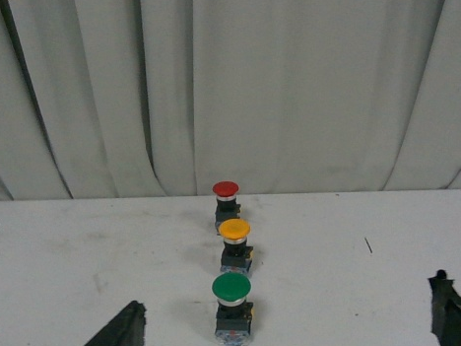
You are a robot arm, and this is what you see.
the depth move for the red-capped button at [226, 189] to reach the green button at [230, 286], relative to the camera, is closer
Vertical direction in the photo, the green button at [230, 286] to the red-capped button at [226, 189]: up.
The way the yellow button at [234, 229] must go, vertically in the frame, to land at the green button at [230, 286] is down.
